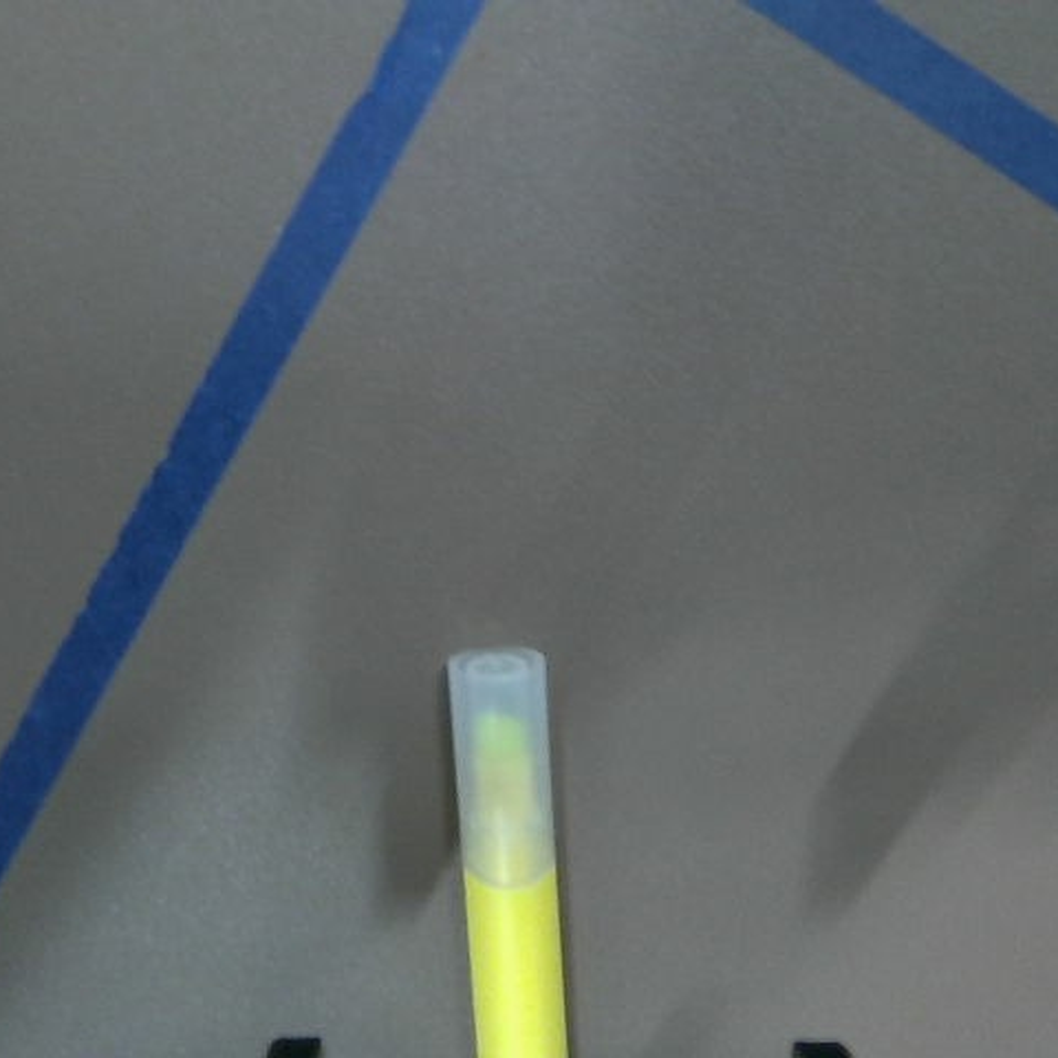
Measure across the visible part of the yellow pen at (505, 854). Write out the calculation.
True size ≈ 1.6 cm
Opposite edges: (462, 857), (557, 851)
Apparent size = √((557 − 462)² + (857 − 851)²) = 95 px
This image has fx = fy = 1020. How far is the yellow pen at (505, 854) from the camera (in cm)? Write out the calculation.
Distance = focal length × true size ÷ apparent size = 1020 × 1.6 ÷ 95 = 17.2 cm
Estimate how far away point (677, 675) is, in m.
0.17
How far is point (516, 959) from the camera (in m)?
0.17
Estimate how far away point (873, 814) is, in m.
0.18
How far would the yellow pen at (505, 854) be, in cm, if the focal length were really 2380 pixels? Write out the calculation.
Distance = focal length × true size ÷ apparent size = 2380 × 1.6 ÷ 95 = 40.1 cm
